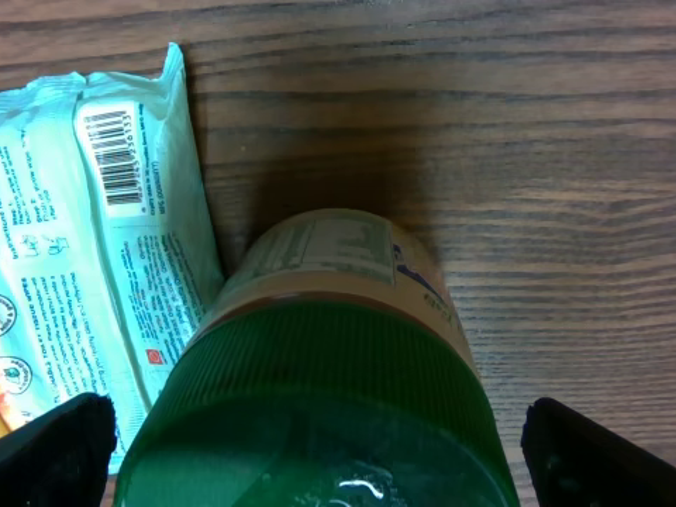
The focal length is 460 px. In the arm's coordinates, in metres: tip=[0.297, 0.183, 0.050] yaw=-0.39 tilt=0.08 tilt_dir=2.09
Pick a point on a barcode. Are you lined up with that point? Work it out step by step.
Barcode: pixel (110, 127)
Going straight down, the gripper lands at: (332, 293)
Offset right in the image ≈ -0.058 m
Offset up in the image ≈ 0.054 m
Image right, in the arm's axes = (cos(yaw), sin(yaw)) = (cos(-0.39), sin(-0.39)) = (0.925, -0.380)
Image up, in the arm's axes = (-sin(yaw), cos(yaw)) = (0.380, 0.925)
Move = offset right × image right + offset up × image up = -0.058 × (0.925, -0.380) + 0.054 × (0.380, 0.925) = (-0.033, 0.072) m
Goal = tip + move = (0.297, 0.183) + (-0.033, 0.072) = (0.264, 0.255) m
Distance to move = √((-0.033)² + 0.072²) = 0.079 m
Lined up (within 0.02 m)? 0.079 ≥ 0.02, so no
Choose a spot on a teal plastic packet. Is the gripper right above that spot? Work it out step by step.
Teal plastic packet: pixel (58, 166)
Going straight down, the gripper lands at: (332, 293)
Offset right in the image ≈ -0.073 m
Offset up in the image ≈ 0.044 m
Image right, in the arm's axes = (cos(yaw), sin(yaw)) = (cos(-0.39), sin(-0.39)) = (0.925, -0.380)
Image up, in the arm's axes = (-sin(yaw), cos(yaw)) = (0.380, 0.925)
Move = offset right × image right + offset up × image up = -0.073 × (0.925, -0.380) + 0.044 × (0.380, 0.925) = (-0.051, 0.068) m
Goal = tip + move = (0.297, 0.183) + (-0.051, 0.068) = (0.246, 0.251) m
Distance to move = √((-0.051)² + 0.068²) = 0.085 m
Lined up (within 0.02 m)? 0.085 ≥ 0.02, so no
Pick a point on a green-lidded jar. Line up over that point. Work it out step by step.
Green-lidded jar: pixel (320, 410)
Going straight down, the gripper lands at: (332, 293)
Offset right in the image ≈ 0.001 m
Offset up in the image ≈ 0.026 m, ignoring height (the point only appears below the landing spot because of the viewpoint)
Image right, in the arm's axes = (cos(yaw), sin(yaw)) = (cos(-0.39), sin(-0.39)) = (0.925, -0.380)
Image up, in the arm's axes = (-sin(yaw), cos(yaw)) = (0.380, 0.925)
Move = offset right × image right + offset up × image up = 0.001 × (0.925, -0.380) + 0.026 × (0.380, 0.925) = (0.011, 0.024) m
Goal = tip + move = (0.297, 0.183) + (0.011, 0.024) = (0.308, 0.207) m
Distance to move = √(0.011² + 0.024²) = 0.026 m
Lined up before the move (within 0.02 m)? 0.026 ≥ 0.02, so no
